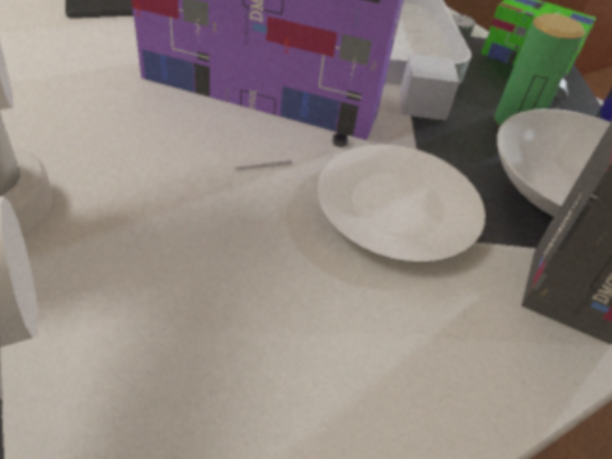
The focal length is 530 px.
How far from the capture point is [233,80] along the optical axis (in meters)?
0.606

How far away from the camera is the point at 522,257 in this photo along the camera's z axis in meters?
0.507

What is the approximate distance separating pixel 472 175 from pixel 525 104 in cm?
11.4

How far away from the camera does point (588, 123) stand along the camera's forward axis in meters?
0.602

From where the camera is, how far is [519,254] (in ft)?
1.669

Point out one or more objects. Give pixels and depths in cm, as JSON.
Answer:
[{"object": "block", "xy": [428, 86], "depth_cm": 61.7}, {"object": "can", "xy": [540, 65], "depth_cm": 57.3}, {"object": "plate", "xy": [401, 203], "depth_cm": 53.4}]

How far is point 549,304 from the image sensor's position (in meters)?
0.451

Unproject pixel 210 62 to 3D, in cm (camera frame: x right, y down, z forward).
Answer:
(-11.0, -19.3, 59.8)

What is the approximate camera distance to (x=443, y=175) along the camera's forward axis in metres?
0.558

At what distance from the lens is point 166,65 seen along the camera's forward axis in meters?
0.621

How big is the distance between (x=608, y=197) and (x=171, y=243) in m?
0.343

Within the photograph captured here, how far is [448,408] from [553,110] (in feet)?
1.236

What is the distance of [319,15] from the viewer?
51.8 cm

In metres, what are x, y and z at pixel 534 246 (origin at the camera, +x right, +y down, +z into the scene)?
(0.216, 0.015, 0.517)
